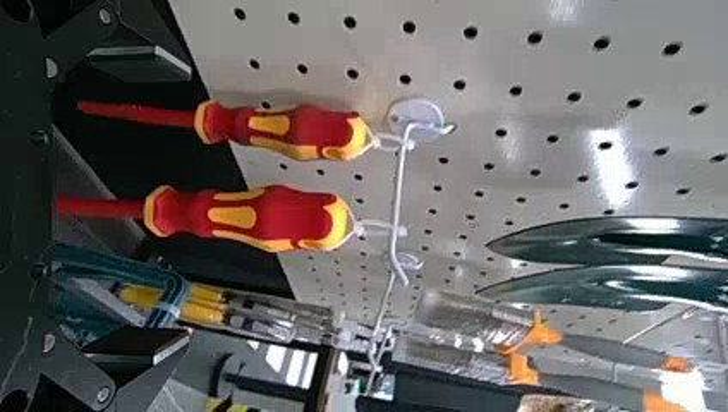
Measure how much further back pixel (244, 306) is relative to pixel (651, 285). (Unit: millimetres)
about 169 millimeters
What's the z-distance of pixel (471, 50) from the camera in millimetres?
about 182 millimeters
Say the depth of pixel (237, 215). (Unit: millimetres)
about 176 millimeters
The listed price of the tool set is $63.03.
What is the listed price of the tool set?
The listed price of the tool set is $63.03.
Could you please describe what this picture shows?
The picture shows red-and-yellow screwdrivers hanging from hooks on a light-coloured pegboard, with other packaged items nearby and dark gripper parts along the left edge.
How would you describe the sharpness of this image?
The image is somewhat soft and lacks fine detail.
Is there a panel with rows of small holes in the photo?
Yes, a light-coloured panel with rows of small holes is visible.
please estimate depth for the screwdriver seen at (249, 215)
(Unit: millimetres)
about 174 millimeters
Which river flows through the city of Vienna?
The Danube
